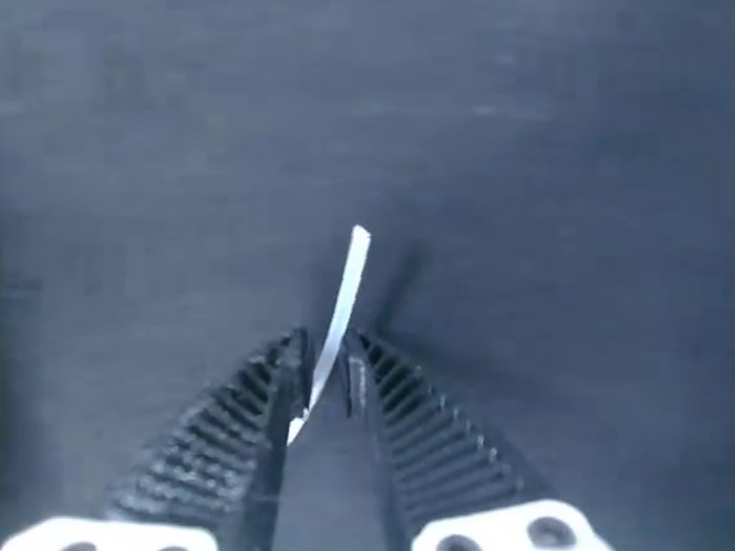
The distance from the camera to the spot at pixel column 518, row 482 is 9 centimetres.
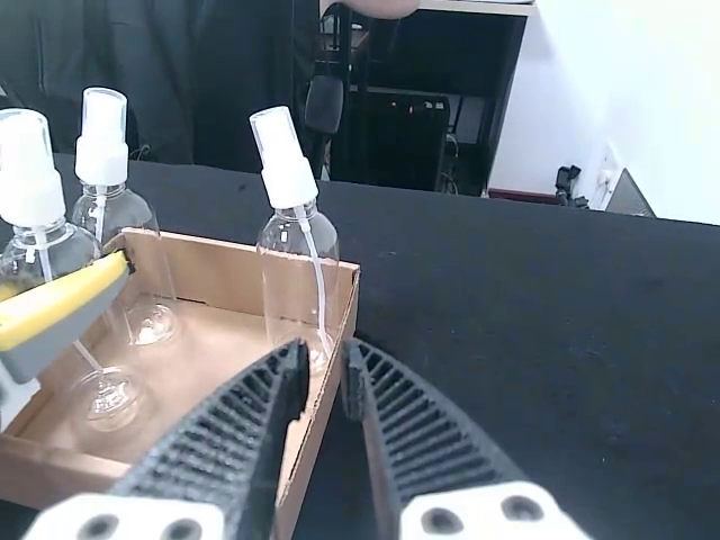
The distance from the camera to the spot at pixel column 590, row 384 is 32 centimetres.
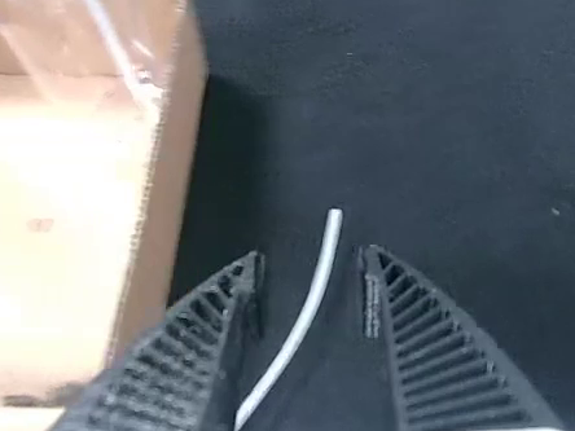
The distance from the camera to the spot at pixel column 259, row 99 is 24 centimetres.
